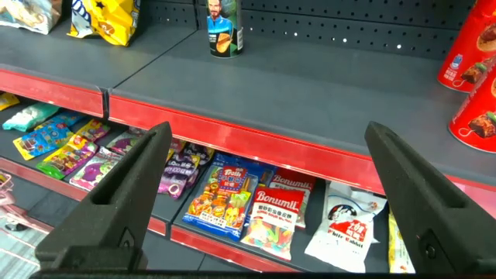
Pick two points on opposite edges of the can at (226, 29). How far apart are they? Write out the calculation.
Real size ≈ 6.2 cm
Opposite edges: (207, 29), (242, 29)
Apparent size = 242 − 207 = 35 px
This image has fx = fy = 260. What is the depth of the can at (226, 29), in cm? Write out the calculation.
Depth = focal length × real size ÷ apparent size = 260 × 6.2 ÷ 35 = 46.1 cm
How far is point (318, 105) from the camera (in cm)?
35.4
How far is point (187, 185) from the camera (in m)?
0.759
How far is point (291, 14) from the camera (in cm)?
50.3
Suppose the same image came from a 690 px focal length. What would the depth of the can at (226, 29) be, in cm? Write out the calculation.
Depth = focal length × real size ÷ apparent size = 690 × 6.2 ÷ 35 = 122.2 cm
